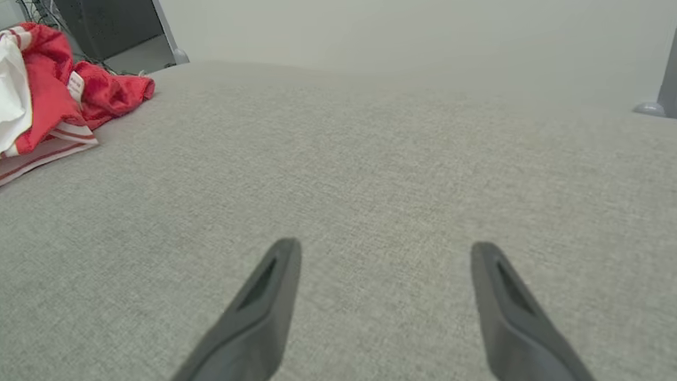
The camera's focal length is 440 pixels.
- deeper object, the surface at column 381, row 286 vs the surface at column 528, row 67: surface at column 528, row 67
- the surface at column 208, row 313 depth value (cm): 19
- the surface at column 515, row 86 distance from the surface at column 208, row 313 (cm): 55
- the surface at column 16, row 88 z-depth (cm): 36
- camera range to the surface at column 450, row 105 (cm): 34
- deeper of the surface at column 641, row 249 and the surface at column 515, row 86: surface at column 515, row 86
